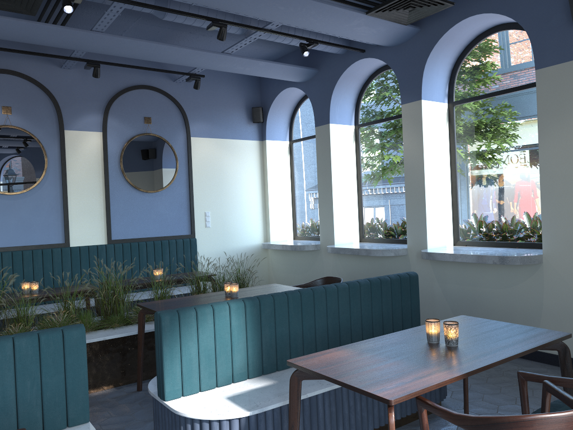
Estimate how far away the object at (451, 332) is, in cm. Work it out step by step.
Endpoints: (450, 320), (451, 347)
Real span ≈ 13.8 cm
Span in the image = √((451 − 450)² + (347 − 320)²) = 27 px
Focal length ≈ 500 px
Depth = focal length × real span / span in the image = 500 × 13.8 / 27 = 255.6 cm
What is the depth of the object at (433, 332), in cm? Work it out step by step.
Endpoints: (432, 318), (432, 343)
Real span ≈ 13.6 cm
Span in the image = 343 − 318 = 25 px
Depth = focal length × real span / span in the image = 500 × 13.6 / 25 = 272.0 cm
